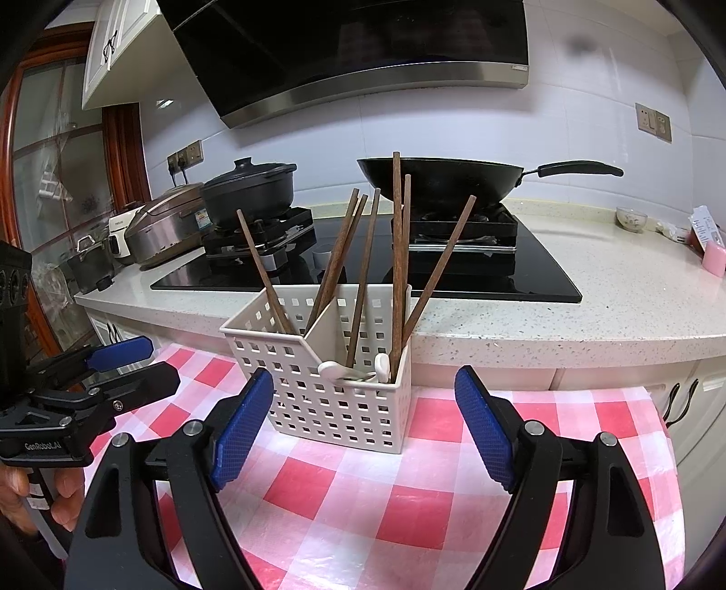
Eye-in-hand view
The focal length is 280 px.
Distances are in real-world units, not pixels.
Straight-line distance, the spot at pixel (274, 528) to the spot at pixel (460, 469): 18.1 cm.
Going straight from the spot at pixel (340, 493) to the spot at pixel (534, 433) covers 21.6 cm.
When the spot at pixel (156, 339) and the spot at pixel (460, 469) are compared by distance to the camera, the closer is the spot at pixel (460, 469).
